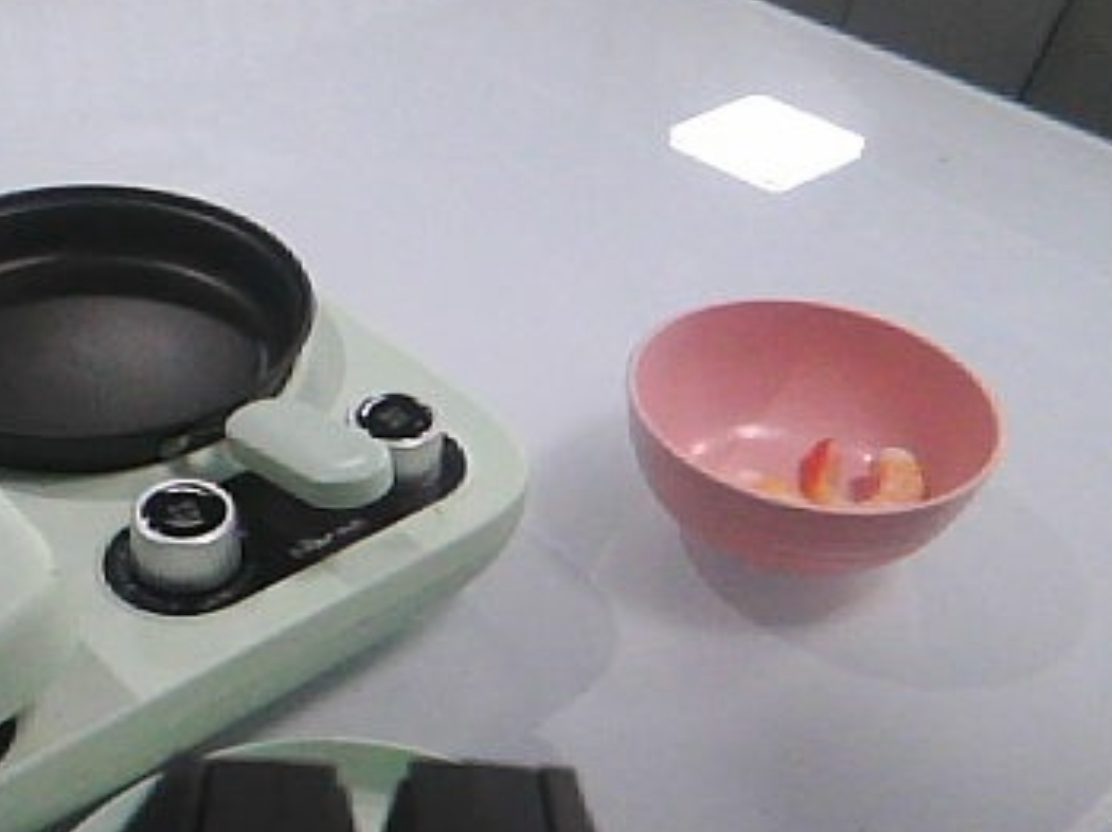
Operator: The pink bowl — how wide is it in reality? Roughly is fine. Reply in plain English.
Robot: Width-wise, the pink bowl comes in at 5 inches.
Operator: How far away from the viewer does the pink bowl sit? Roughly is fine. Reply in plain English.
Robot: The camera sees the pink bowl at a depth of 25 inches.
